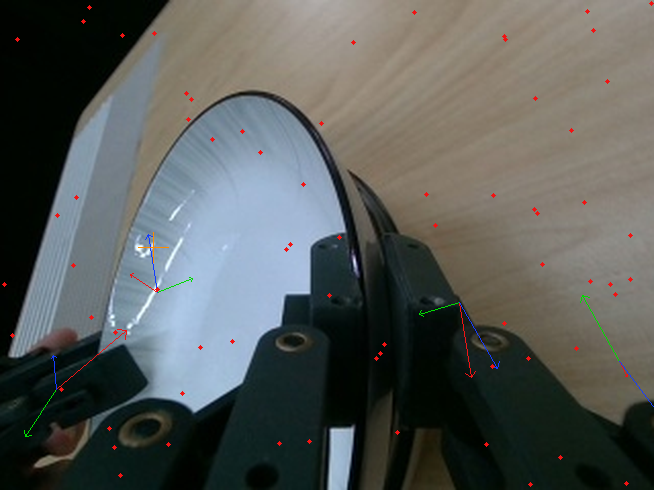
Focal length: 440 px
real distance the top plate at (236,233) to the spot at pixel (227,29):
27 centimetres
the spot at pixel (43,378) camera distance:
19 centimetres
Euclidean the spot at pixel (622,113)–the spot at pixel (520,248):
5 centimetres
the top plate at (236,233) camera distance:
19 centimetres
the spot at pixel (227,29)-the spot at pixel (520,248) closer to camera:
the spot at pixel (520,248)
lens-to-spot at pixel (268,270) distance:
18 centimetres
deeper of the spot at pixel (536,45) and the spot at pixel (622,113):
the spot at pixel (536,45)
